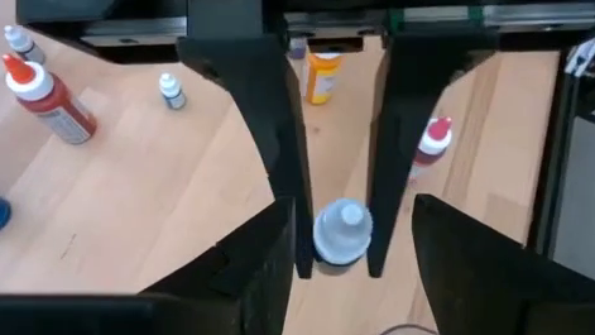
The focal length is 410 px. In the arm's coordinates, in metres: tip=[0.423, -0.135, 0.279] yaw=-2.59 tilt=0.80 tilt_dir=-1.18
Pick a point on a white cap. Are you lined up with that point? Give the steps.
White cap: pixel (342, 225)
Where the gripper would land if it went straight down: (353, 221)
Gap right in the picture ≈ -0.002 m
Gap up in the picture ≈ -0.001 m
Picture right, in the arm's axes = (cos(yaw), sin(yaw)) = (cos(-2.59), sin(-2.59)) = (-0.852, -0.524)
Picture up, in the arm's axes = (-sin(yaw), cos(yaw)) = (0.524, -0.852)
Move = gap right × picture right + gap up × picture up = -0.002 × (-0.852, -0.524) + (-0.001) × (0.524, -0.852) = (0.001, 0.002) m
New position = tip + move = (0.423, -0.135) + (0.001, 0.002) = (0.424, -0.133) m
Length of the move = √(0.001² + 0.002²) = 0.002 m
Lined up (within 0.02 m)? 0.002 < 0.02, so yes
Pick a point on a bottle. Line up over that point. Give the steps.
Bottle: pixel (42, 91)
Where the gripper would land if it went straight down: (353, 221)
Gap right in the picture ≈ -0.197 m
Gap up in the picture ≈ 0.142 m
Picture right, in the arm's axes = (cos(yaw), sin(yaw)) = (cos(-2.59), sin(-2.59)) = (-0.852, -0.524)
Picture up, in the arm's axes = (-sin(yaw), cos(yaw)) = (0.524, -0.852)
Move = gap right × picture right + gap up × picture up = -0.197 × (-0.852, -0.524) + 0.142 × (0.524, -0.852) = (0.242, -0.018) m
New position = tip + move = (0.423, -0.135) + (0.242, -0.018) = (0.665, -0.153) m
Length of the move = √(0.242² + (-0.018)²) = 0.243 m
Lined up already (within 0.02 m)? 0.243 ≥ 0.02, so no
